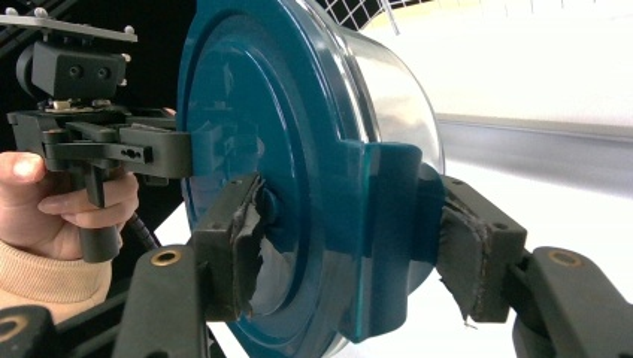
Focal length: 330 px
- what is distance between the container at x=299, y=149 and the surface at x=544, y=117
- Best guess: 24.6 centimeters.
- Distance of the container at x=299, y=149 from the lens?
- It's 8.1 centimeters away.
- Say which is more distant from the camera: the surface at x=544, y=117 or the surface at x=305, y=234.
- The surface at x=544, y=117, it's more distant.
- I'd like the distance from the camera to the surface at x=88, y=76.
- I'd say 21.4 centimeters.
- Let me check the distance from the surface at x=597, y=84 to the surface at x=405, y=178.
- It's about 26.7 centimeters.
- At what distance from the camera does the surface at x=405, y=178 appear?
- Its depth is about 6.7 centimeters.
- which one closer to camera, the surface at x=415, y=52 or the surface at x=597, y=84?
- The surface at x=597, y=84, by the look of it.
